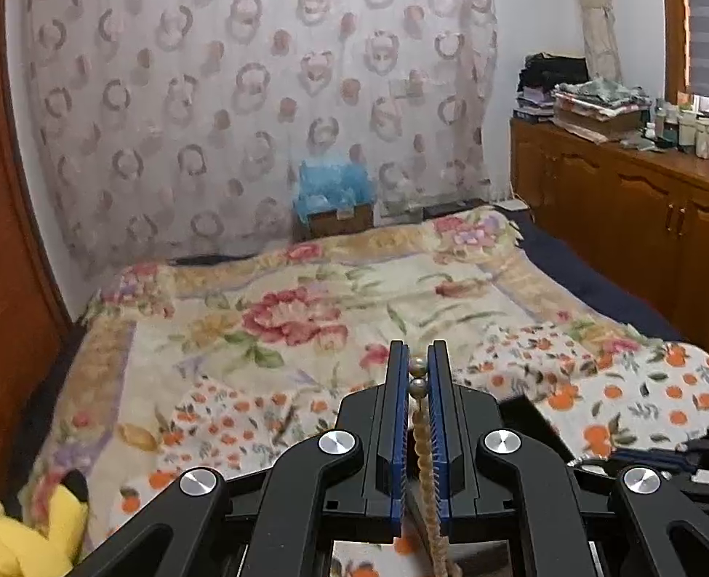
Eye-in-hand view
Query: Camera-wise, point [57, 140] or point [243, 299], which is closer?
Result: Going with point [243, 299].
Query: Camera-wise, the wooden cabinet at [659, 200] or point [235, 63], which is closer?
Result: Going with the wooden cabinet at [659, 200].
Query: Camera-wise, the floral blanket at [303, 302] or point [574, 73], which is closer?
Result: Going with the floral blanket at [303, 302].
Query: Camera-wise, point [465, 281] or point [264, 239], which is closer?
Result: Going with point [465, 281].
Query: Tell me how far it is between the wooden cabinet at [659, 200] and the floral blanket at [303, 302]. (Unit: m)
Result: Approximately 1.28 m.
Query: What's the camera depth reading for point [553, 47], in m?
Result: 1.99 m or so.
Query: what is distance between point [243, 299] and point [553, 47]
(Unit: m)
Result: About 2.04 m apart.
